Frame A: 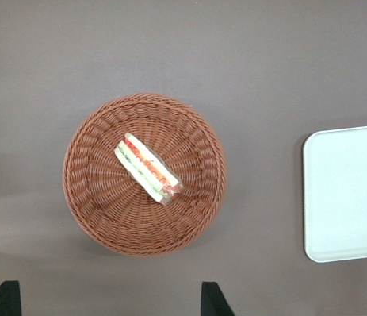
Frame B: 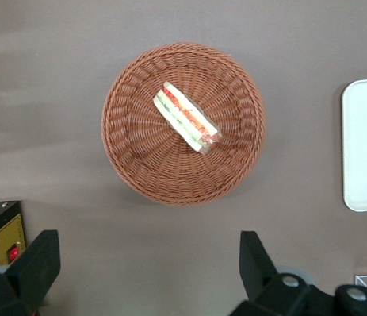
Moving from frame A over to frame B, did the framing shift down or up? down
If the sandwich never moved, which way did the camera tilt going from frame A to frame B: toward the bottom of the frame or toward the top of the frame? toward the bottom of the frame
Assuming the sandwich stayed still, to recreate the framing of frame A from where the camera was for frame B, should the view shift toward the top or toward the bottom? toward the top
